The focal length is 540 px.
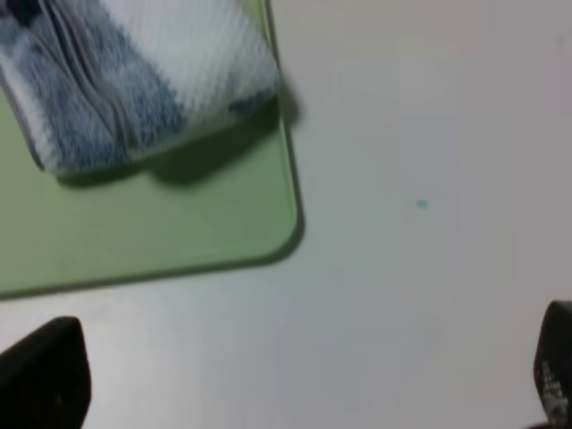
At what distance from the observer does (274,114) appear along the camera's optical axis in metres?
0.440

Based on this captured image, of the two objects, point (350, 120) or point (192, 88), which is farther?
point (350, 120)

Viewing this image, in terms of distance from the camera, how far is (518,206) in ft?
1.337

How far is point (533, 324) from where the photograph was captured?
1.222 ft

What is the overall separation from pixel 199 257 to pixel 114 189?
0.288 ft

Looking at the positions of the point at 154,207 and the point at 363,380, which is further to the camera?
the point at 154,207

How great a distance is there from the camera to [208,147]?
1.414 ft

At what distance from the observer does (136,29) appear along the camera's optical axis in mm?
405

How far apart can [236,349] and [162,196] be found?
130 mm

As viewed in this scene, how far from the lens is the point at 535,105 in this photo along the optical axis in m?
0.439

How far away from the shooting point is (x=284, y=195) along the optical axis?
0.413 m

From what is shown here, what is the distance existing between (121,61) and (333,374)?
26.6 centimetres

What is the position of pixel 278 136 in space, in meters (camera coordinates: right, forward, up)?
(-0.005, 0.433, 0.061)

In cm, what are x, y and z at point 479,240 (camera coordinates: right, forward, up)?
(14.1, 39.7, -2.1)

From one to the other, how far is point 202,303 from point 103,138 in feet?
0.448

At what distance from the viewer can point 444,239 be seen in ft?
1.305

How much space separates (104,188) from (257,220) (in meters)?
0.121

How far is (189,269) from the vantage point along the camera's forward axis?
0.392 m

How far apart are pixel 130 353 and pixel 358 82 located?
275 millimetres

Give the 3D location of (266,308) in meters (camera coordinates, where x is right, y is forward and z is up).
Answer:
(-0.013, 0.380, -0.067)
